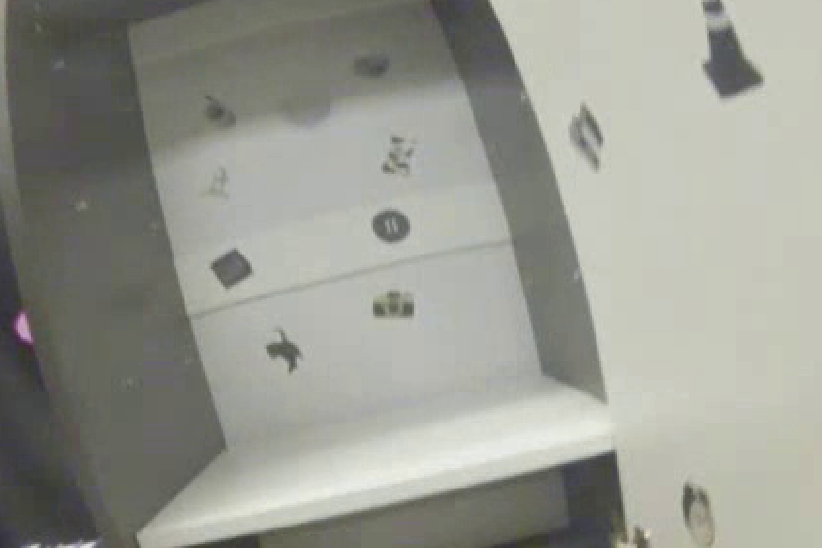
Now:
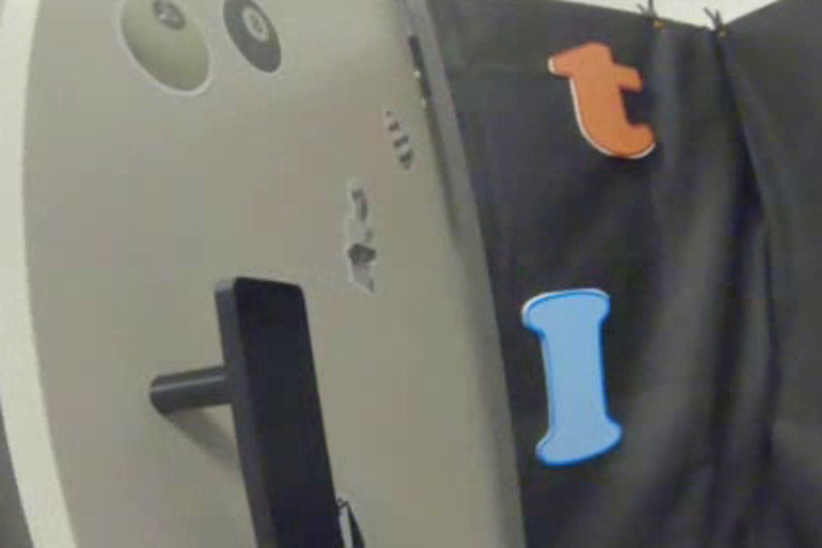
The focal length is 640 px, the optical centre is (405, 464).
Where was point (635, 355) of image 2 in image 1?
hidden
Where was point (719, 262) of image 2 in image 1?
hidden
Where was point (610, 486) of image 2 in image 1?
hidden
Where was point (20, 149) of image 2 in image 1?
moved
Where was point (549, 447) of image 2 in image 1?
hidden
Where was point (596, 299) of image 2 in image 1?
hidden
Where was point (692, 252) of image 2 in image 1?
hidden
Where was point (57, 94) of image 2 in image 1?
moved
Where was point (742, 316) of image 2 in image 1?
out of view
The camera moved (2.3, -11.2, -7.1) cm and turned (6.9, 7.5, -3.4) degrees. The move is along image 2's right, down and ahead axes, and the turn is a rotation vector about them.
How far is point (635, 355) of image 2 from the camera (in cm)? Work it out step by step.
Same point in image 1: hidden, so can't triangulate
Depth by eye ≈ 100.9 cm
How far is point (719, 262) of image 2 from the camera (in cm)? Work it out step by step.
Same point in image 1: hidden, so can't triangulate
Depth by eye ≈ 98.8 cm
